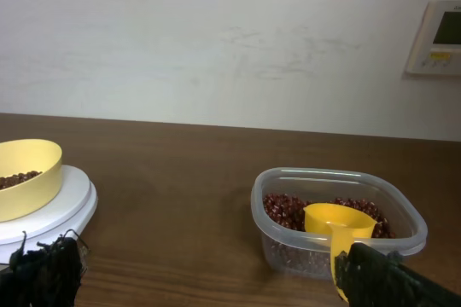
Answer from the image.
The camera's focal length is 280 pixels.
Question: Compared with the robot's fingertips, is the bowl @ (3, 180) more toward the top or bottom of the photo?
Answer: The bowl @ (3, 180) is nearer the top of the photo than the robot's fingertips.

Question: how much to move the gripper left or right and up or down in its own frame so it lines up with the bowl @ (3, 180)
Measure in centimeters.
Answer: Move 26.8 cm to the left and 10.4 cm down.

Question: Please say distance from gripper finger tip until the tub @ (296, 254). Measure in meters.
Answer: About 0.195 m from the tub @ (296, 254).

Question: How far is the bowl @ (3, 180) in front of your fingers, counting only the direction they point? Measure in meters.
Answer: 0.227 m forward.

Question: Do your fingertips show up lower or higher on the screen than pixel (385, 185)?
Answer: The fingertips are lower in the image.

